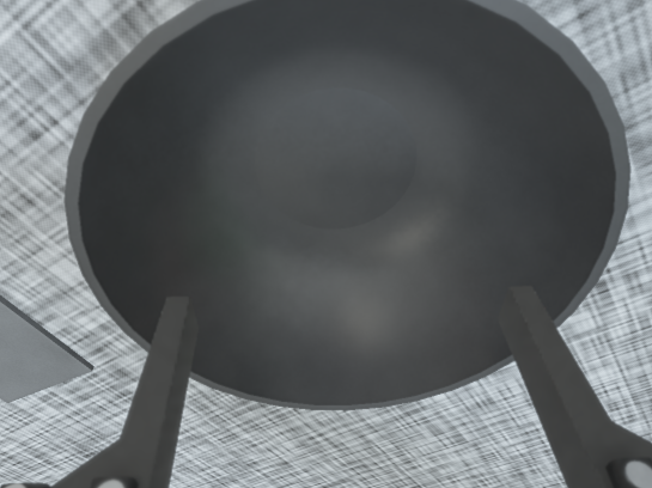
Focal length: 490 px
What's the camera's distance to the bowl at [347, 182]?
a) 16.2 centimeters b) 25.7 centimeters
a
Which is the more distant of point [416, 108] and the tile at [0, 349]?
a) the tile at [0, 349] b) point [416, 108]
a
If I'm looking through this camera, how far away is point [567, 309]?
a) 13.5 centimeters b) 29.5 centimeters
a
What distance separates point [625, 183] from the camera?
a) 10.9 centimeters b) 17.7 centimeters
a
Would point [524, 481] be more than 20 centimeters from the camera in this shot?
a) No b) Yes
b
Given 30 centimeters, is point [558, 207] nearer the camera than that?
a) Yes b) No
a
